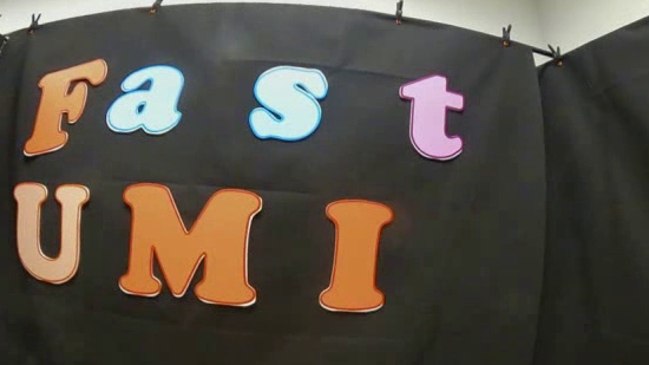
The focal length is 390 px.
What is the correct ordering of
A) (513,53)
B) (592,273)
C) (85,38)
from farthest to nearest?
(513,53)
(85,38)
(592,273)

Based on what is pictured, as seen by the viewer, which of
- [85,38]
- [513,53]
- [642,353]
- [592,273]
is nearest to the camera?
[642,353]

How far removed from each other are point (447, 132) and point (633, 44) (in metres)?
0.654

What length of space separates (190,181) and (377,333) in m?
0.616

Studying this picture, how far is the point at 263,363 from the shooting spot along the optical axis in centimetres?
80.0

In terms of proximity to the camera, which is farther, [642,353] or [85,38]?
[85,38]

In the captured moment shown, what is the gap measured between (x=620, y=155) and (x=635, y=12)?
2.762 ft

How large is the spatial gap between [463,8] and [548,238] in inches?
47.16

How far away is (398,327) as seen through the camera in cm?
85.2

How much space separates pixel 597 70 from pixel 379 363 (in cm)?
113.8

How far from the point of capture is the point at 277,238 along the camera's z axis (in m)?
0.861

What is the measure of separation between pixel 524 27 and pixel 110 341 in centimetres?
214.1

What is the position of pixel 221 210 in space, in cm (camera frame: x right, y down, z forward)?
(-24.1, 6.9, 85.4)

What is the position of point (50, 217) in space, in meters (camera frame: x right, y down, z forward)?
(-0.737, 0.069, 0.805)

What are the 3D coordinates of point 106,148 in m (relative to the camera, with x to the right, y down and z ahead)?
(-0.562, -0.120, 0.855)

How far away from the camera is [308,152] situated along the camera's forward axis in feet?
2.995

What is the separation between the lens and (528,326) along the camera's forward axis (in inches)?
34.60

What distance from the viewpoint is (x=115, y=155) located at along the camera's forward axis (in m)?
0.853

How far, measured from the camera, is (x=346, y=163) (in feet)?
3.014

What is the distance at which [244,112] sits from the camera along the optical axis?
0.914 meters

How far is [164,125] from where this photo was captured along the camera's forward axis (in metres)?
0.883

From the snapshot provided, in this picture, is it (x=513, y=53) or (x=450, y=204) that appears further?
(x=513, y=53)

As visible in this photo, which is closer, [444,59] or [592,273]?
[592,273]
